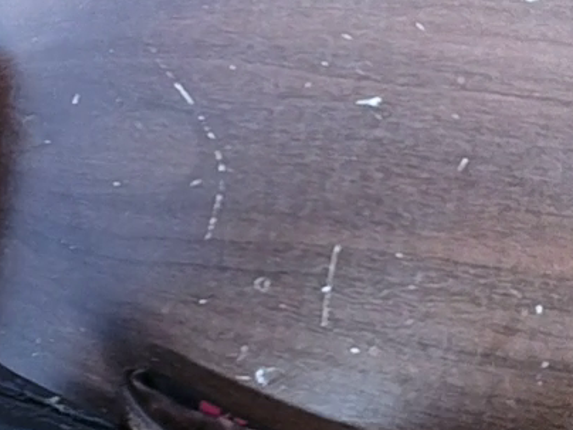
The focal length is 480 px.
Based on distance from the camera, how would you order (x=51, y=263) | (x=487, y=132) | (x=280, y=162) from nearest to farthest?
(x=487, y=132), (x=280, y=162), (x=51, y=263)

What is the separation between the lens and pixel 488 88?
3.88 inches

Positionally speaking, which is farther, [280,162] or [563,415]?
[280,162]

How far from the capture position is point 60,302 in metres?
0.15

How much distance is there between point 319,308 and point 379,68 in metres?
0.06

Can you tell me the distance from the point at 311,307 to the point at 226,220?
33 mm

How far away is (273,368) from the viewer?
0.11 meters

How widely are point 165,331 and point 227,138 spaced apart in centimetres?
5.6

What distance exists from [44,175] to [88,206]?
3.7 cm

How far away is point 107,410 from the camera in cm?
13.1

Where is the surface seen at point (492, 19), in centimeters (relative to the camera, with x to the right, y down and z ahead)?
(4.9, -4.7, 10.1)

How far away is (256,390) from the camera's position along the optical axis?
109 mm

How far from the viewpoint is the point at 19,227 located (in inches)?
6.94

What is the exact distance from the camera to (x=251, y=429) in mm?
102

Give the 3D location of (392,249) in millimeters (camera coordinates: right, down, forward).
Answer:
(23, 7, 102)

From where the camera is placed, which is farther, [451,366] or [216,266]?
[216,266]

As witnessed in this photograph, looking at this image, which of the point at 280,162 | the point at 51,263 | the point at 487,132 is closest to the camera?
the point at 487,132

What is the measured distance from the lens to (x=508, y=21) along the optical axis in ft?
0.33

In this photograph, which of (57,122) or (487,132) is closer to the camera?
(487,132)

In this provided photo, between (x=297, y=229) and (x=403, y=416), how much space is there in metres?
0.05

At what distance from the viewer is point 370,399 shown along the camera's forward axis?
0.313 feet

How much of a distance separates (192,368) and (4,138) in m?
0.16

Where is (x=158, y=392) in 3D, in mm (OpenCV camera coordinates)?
(-32, 44, 111)
